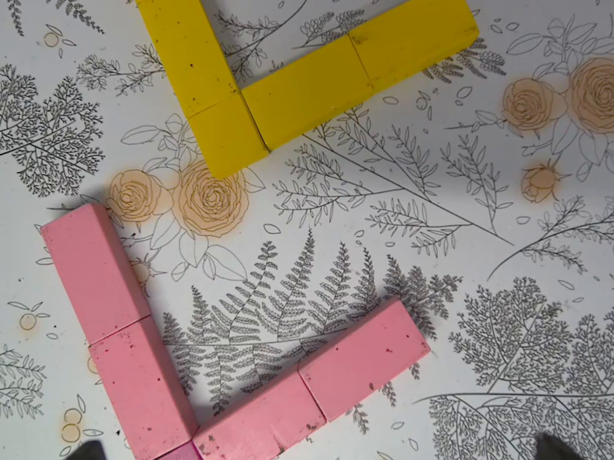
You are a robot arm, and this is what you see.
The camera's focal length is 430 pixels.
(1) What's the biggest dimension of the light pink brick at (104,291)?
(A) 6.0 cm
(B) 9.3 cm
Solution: (A)
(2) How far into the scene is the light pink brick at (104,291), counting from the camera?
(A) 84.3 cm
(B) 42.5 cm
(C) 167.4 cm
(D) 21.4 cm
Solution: (D)
